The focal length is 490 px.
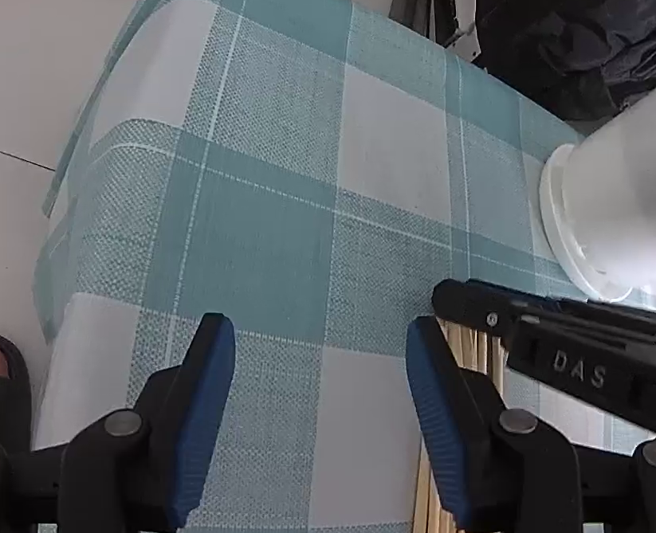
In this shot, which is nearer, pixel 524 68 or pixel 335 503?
pixel 335 503

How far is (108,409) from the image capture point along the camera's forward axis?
0.456 ft

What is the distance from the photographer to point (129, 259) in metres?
0.154

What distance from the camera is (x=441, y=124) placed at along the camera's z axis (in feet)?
0.846

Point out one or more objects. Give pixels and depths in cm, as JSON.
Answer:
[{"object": "holder", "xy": [622, 209], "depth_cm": 23.0}]

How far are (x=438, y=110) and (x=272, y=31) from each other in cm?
10.4

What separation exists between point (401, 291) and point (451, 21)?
880mm

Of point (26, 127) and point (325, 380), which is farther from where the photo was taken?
point (26, 127)

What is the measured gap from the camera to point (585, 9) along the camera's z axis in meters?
0.410

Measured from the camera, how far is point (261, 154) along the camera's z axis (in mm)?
192

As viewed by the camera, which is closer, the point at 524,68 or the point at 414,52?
the point at 414,52

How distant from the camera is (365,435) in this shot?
0.187m

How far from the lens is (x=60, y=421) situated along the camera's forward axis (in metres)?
0.131

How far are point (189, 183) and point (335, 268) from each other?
6.7cm

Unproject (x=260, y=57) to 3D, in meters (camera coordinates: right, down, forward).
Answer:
(-0.030, -0.093, 0.203)

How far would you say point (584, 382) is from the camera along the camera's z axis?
4.51 inches

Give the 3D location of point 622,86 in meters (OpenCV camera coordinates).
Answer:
(0.329, -0.189, 0.444)

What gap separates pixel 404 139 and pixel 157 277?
142mm
